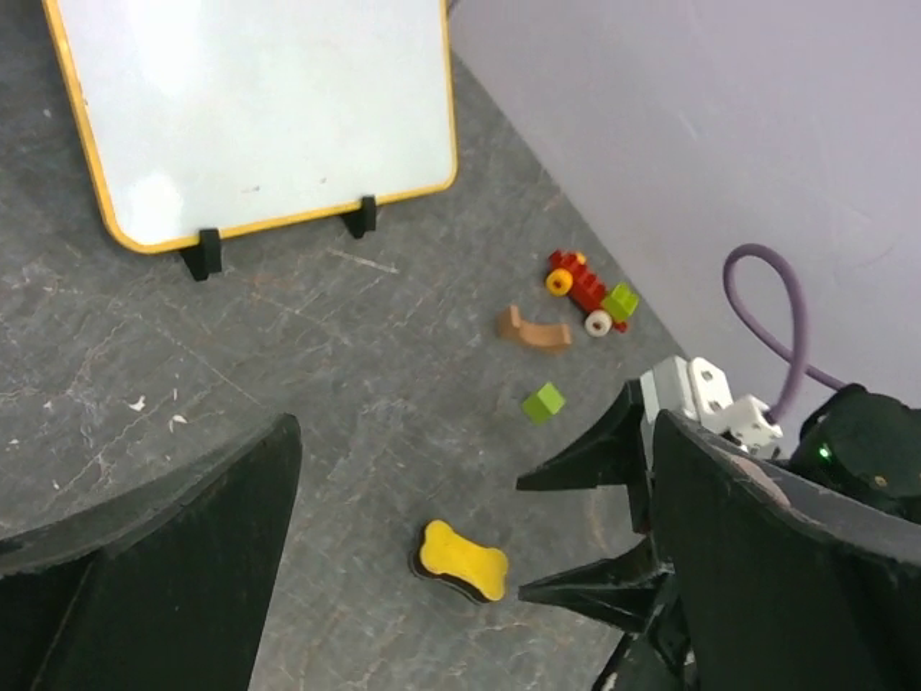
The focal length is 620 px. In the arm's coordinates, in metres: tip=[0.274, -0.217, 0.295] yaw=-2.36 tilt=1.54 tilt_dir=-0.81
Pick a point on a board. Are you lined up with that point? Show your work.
Board: at (279, 108)
Where the gripper would land, going straight down: (197, 648)
Gap right in the image ≈ -0.054 m (as if seen from straight overhead; perspective puts the point's pixel right of the landing spot)
Gap up in the image ≈ 0.347 m
Image right, in the arm's axes = (cos(yaw), sin(yaw)) = (cos(-2.36), sin(-2.36)) = (-0.710, -0.704)
Image up, in the arm's axes = (-sin(yaw), cos(yaw)) = (0.704, -0.710)
Move = gap right × image right + gap up × image up = -0.054 × (-0.710, -0.704) + 0.347 × (0.704, -0.710) = (0.283, -0.208) m
New position = tip + move = (0.274, -0.217) + (0.283, -0.208) = (0.557, -0.425) m
Distance to move = √(0.283² + (-0.208)²) = 0.351 m
Lined up (within 0.02 m)? 0.351 ≥ 0.02, so no
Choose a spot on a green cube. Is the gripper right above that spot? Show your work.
Green cube: at (546, 402)
Where the gripper would land, going straight down: (197, 648)
Gap right in the image ≈ 0.244 m
Gap up in the image ≈ 0.232 m
Image right, in the arm's axes = (cos(yaw), sin(yaw)) = (cos(-2.36), sin(-2.36)) = (-0.710, -0.704)
Image up, in the arm's axes = (-sin(yaw), cos(yaw)) = (0.704, -0.710)
Move = gap right × image right + gap up × image up = 0.244 × (-0.710, -0.704) + 0.232 × (0.704, -0.710) = (-0.010, -0.336) m
New position = tip + move = (0.274, -0.217) + (-0.010, -0.336) = (0.264, -0.553) m
Distance to move = √((-0.010)² + (-0.336)²) = 0.336 m
Lined up (within 0.02 m)? 0.336 ≥ 0.02, so no
